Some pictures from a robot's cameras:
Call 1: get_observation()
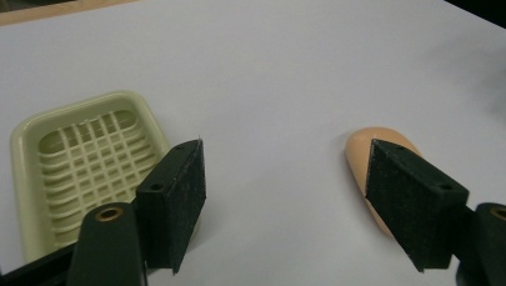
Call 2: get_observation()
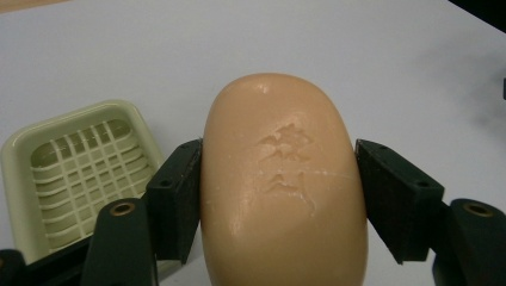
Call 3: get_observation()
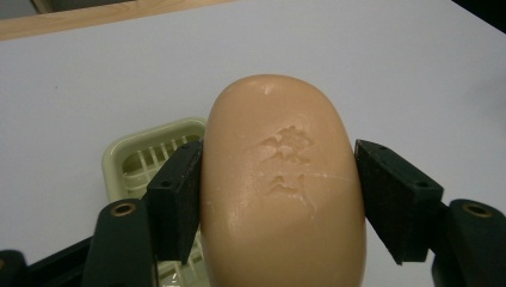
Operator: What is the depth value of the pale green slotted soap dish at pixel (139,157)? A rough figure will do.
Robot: That's 8 inches.
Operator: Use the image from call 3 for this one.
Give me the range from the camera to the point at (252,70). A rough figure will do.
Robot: Close to 11 inches.
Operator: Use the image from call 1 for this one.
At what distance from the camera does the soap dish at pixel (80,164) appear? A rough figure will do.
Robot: The depth is 7 inches.
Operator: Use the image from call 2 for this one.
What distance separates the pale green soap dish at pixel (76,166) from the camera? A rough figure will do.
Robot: Estimated at 7 inches.
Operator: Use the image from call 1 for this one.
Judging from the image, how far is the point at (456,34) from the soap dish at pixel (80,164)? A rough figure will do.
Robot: Around 18 inches, point to point.
